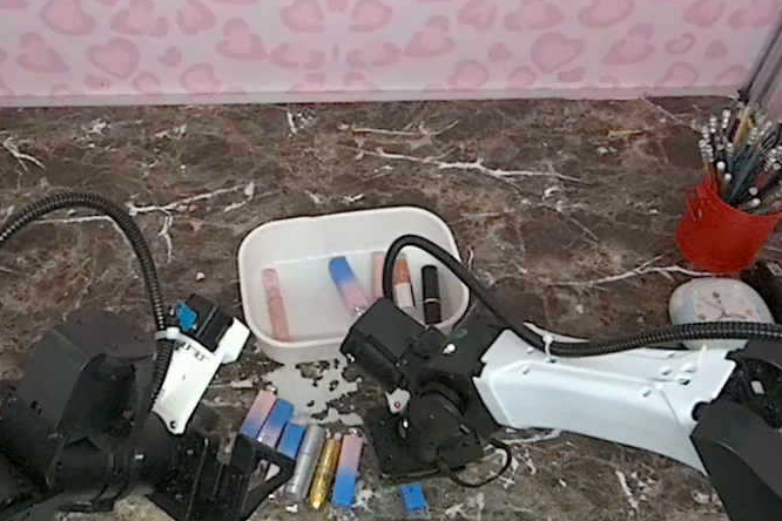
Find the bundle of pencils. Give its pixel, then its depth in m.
(768, 160), 0.922 m
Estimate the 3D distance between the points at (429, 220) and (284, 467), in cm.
43.5
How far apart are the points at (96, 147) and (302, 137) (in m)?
0.280
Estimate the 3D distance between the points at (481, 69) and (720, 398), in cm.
80.0
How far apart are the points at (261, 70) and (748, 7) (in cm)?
66.0
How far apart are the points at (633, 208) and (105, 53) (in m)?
0.732
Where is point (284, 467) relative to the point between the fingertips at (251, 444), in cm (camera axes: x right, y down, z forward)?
2.7, 0.4, -4.4
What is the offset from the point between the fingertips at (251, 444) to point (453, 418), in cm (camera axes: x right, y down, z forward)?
15.4, -3.3, -4.3
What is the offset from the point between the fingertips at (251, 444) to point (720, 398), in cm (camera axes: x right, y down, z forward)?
27.8, -8.8, -20.0
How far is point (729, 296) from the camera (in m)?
0.999
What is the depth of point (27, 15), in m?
1.171
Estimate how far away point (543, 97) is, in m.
1.252
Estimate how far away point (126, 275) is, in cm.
106.0
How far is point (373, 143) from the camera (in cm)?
119.3
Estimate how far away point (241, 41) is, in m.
1.201
